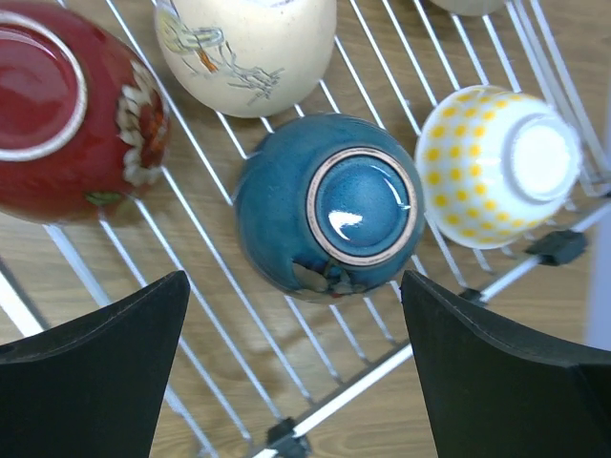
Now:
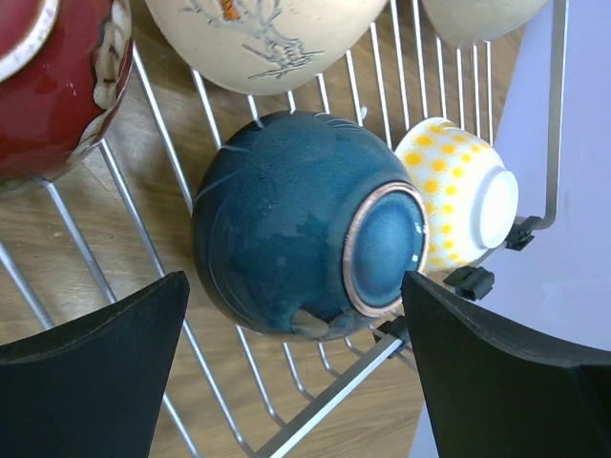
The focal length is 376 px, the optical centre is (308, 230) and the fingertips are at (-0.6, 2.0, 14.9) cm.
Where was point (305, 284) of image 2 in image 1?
[289, 241]
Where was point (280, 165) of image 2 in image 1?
[266, 160]
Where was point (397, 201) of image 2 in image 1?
[363, 164]
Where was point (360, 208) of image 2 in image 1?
[316, 174]
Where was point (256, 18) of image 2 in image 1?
[225, 64]
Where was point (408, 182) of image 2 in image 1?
[371, 147]
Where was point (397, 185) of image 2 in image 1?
[354, 150]
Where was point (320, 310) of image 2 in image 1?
[307, 262]
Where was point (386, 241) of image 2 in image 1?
[359, 200]
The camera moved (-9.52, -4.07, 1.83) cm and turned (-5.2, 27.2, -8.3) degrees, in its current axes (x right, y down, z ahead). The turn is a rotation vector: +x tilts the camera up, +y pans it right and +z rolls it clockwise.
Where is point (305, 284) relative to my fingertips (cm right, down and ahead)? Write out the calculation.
Match in image 1: (289, 241)
Lens distortion: small
Without the rotation = (289, 241) rotated by (5.2, -27.2, 8.3) degrees = (91, 187)
Disparity in x = 91 - 305 = -214 px
Pixels from centre = 91 - 308 = -217 px
Depth = (focal length · move right - pixels from centre · move ahead) / disparity = (376 · (-9.52) - (-217) · 1.83) / (-214) = (-3579.52 - (-397.11)) / (-214) = -3182.41 / (-214) = 14.9 cm
Right of the camera = (x - centre x) · depth / focal length = (305 - 308) · 14.9 / 376 = -0.1 cm
Down from the camera = (y - centre y) · depth / focal length = (284 - 230) · 14.9 / 376 = 2.1 cm
From the fingertips = (right, down, depth) - fingertips = (-0.1, 2.1, 14.9) - (-0.6, 2.0, 14.9) = (0.5, 0.1, 0.0) cm
Would the fingertips close on that exact spot? yes
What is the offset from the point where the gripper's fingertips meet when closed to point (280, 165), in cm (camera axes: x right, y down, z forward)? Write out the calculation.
Match in image 1: (266, 160)
Lens distortion: small
Without the rotation = (266, 160) rotated by (5.2, -27.2, 8.3) degrees = (72, 85)
Disparity in x = 72 - 280 = -208 px
Pixels from centre = 72 - 308 = -236 px
Depth = (focal length · move right - pixels from centre · move ahead) / disparity = (376 · (-9.52) - (-236) · 1.83) / (-208) = (-3579.52 - (-431.88)) / (-208) = -3147.64 / (-208) = 15.1 cm
Right of the camera = (x - centre x) · depth / focal length = (280 - 308) · 15.1 / 376 = -1.1 cm
Down from the camera = (y - centre y) · depth / focal length = (165 - 230) · 15.1 / 376 = -2.6 cm
From the fingertips = (right, down, depth) - fingertips = (-1.1, -2.6, 15.1) - (-0.6, 2.0, 14.9) = (-0.5, -4.6, 0.2) cm
Would the fingertips close on that exact spot? no
